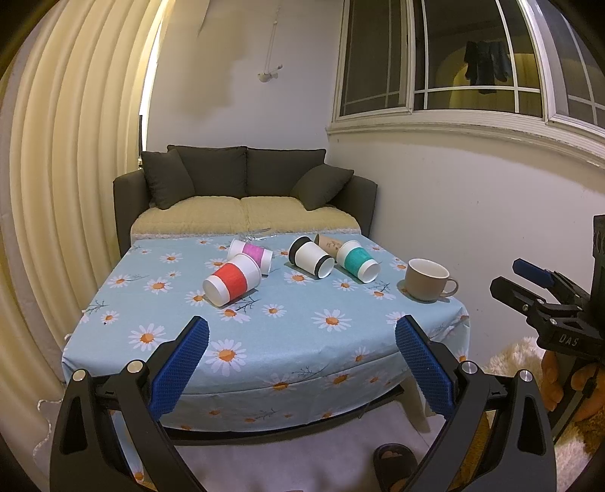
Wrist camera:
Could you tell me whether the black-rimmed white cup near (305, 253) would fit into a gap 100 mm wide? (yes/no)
yes
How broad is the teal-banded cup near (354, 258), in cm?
6.3 cm
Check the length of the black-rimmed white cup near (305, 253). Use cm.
10.9 cm
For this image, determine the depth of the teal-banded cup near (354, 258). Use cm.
53.2 cm
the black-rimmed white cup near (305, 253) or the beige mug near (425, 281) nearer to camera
the beige mug
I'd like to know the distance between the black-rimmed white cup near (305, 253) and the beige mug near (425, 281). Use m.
0.272 m
